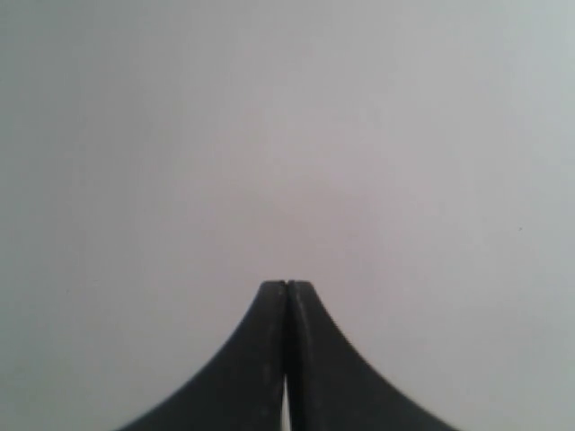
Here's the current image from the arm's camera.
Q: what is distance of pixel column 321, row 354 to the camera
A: about 8.1 centimeters
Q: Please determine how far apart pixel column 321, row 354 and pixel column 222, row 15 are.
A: about 71.1 centimeters
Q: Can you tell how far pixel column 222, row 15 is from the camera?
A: about 70.8 centimeters
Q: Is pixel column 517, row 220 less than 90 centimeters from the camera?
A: yes
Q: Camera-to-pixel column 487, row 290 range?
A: about 68.1 centimeters
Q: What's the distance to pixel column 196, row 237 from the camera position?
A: about 67.8 centimeters
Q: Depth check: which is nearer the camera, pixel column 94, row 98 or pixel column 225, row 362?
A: pixel column 225, row 362
